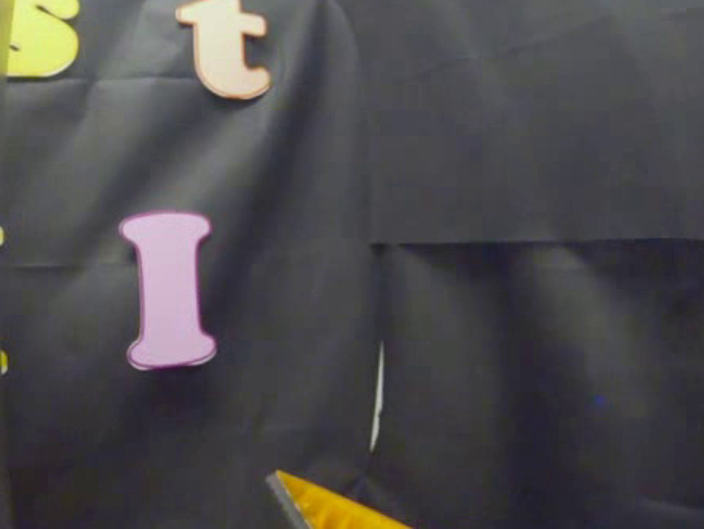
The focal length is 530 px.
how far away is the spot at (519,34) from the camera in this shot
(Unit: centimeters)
The depth is 76.9 centimeters.
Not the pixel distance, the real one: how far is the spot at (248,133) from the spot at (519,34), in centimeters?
About 56.5 centimeters apart.
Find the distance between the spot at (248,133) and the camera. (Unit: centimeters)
That's 94.1 centimeters.
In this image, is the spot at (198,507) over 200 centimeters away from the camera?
No
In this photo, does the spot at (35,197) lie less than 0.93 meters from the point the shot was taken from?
Yes
